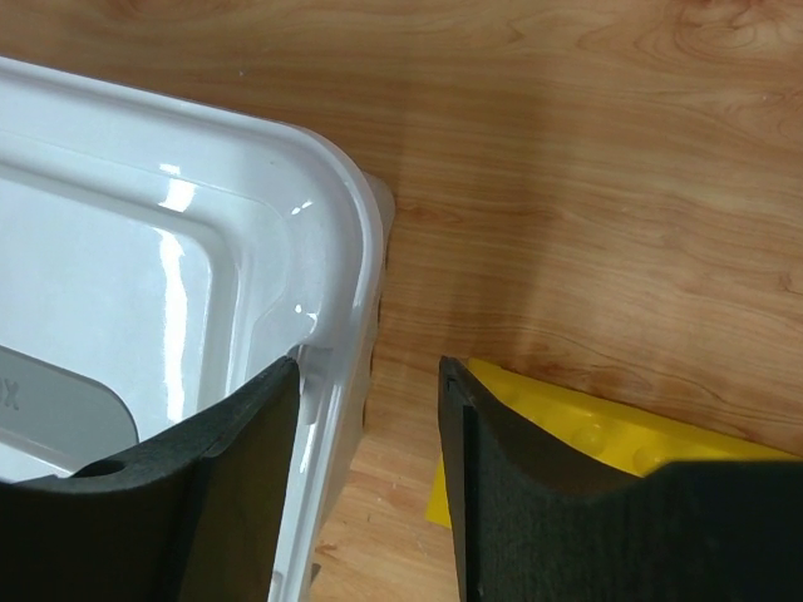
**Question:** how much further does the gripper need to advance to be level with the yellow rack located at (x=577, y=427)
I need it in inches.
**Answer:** 2

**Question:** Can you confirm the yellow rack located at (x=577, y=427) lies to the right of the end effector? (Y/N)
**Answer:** Y

